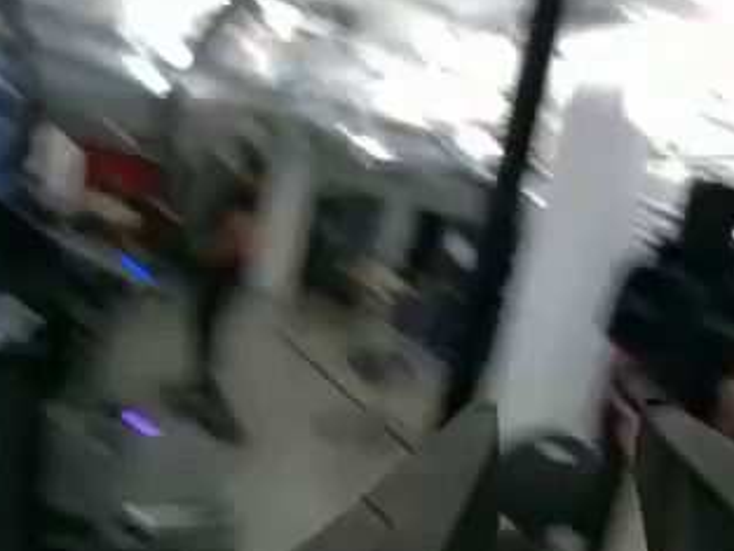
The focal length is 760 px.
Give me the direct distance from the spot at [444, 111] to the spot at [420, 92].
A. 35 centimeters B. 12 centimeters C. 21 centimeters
C. 21 centimeters
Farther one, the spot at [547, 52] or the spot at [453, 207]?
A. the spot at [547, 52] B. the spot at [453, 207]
B. the spot at [453, 207]
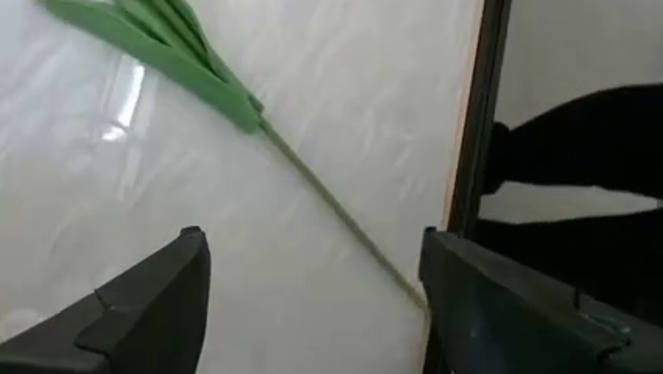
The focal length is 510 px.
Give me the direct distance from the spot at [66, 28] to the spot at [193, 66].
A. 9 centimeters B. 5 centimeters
B. 5 centimeters
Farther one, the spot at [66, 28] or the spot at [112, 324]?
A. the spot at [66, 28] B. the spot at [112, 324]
A. the spot at [66, 28]
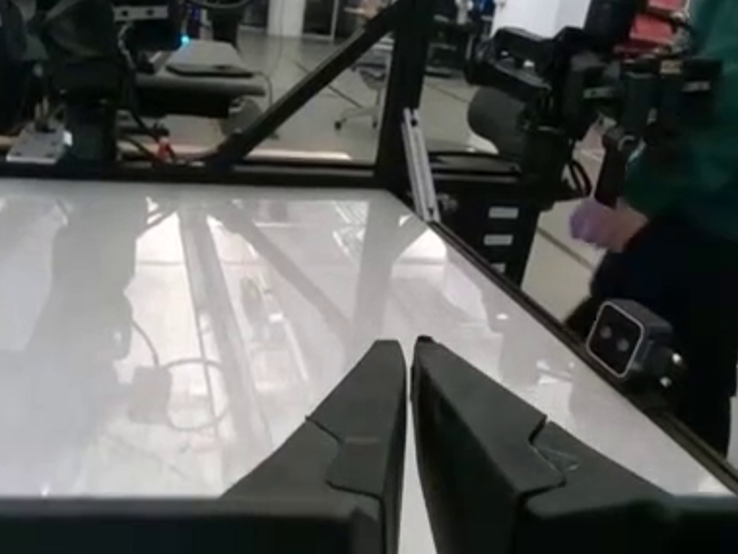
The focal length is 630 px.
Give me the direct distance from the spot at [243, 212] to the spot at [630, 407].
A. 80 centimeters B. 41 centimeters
B. 41 centimeters
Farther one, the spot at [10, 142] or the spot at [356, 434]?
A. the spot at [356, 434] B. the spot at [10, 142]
B. the spot at [10, 142]
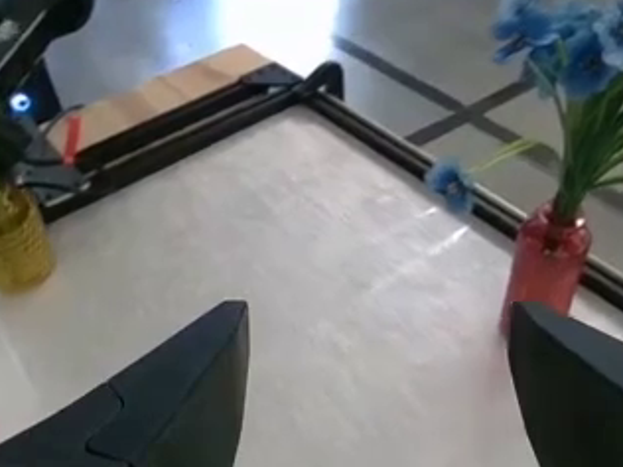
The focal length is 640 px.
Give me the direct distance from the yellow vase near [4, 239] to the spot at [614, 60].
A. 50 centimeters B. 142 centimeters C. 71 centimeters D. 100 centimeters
A. 50 centimeters
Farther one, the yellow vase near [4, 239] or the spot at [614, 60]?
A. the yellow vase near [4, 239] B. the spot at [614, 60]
A. the yellow vase near [4, 239]
